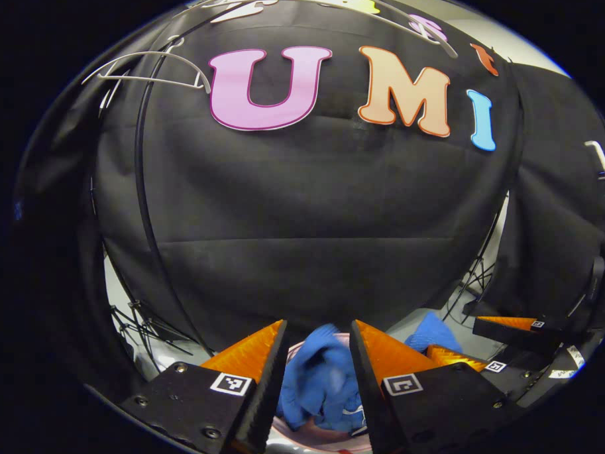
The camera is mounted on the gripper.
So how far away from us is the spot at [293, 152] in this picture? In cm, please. 46.2 cm
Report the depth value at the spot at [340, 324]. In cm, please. 71.9 cm
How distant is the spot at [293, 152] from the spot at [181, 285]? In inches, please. 22.2 in
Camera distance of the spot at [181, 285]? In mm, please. 585 mm
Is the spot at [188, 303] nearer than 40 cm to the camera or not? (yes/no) no
